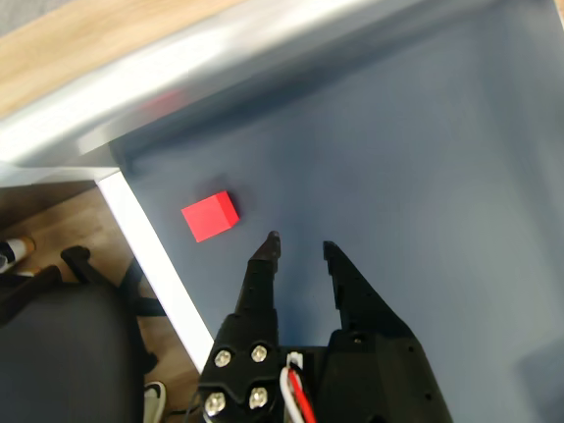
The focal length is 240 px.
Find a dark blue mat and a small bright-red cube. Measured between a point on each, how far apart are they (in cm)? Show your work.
Dark blue mat: pixel (421, 147), depth ≈ 23.6 cm
Small bright-red cube: pixel (212, 216), depth ≈ 19.2 cm
Offset in the image plane ≈ 19.7 cm
Depth offset = 23.6 - 19.2 = 4.4 cm
Straight-line distance = √(offset in the image plane² + depth offset²) = √(19.7² + 4.4²) = 20.2 cm
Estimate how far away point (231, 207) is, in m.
0.217
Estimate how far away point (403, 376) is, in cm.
7.2
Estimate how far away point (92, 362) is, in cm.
63.7
